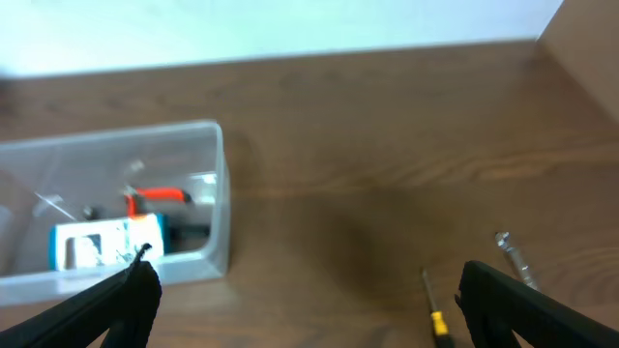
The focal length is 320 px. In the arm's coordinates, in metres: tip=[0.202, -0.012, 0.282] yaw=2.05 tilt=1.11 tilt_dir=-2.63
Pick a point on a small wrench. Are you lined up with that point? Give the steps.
Small wrench: at (501, 236)
Going straight down, the gripper lands: below the picture
Gap right in the picture ~ 0.235 m
Gap up in the picture ~ 0.160 m
Picture right, in the arm's axes = (cos(yaw), sin(yaw)) = (cos(2.05), sin(2.05)) = (-0.461, 0.887)
Picture up, in the arm's axes = (-sin(yaw), cos(yaw)) = (-0.887, -0.461)
Move = gap right * picture right + gap up * picture up = 0.235 * (-0.461, 0.887) + 0.160 * (-0.887, -0.461) = (-0.250, 0.135) m
Goal = tip + move = (0.202, -0.012) + (-0.250, 0.135) = (-0.048, 0.123) m
Distance to move = sqrt((-0.250)**2 + 0.135**2) = 0.284 m
Lined up (within 0.02 m)? 0.284 >= 0.02, so no
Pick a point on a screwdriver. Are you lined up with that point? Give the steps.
Screwdriver: at (439, 333)
Going straight down, the gripper lands: below the picture
Gap right in the picture ~ 0.127 m
Gap up in the picture ~ 0.045 m
Picture right, in the arm's axes = (cos(yaw), sin(yaw)) = (cos(2.05), sin(2.05)) = (-0.461, 0.887)
Picture up, in the arm's axes = (-sin(yaw), cos(yaw)) = (-0.887, -0.461)
Move = gap right * picture right + gap up * picture up = 0.127 * (-0.461, 0.887) + 0.045 * (-0.887, -0.461) = (-0.098, 0.092) m
Goal = tip + move = (0.202, -0.012) + (-0.098, 0.092) = (0.104, 0.080) m
Distance to move = sqrt((-0.098)**2 + 0.092**2) = 0.134 m
Lined up (within 0.02 m)? 0.134 >= 0.02, so no
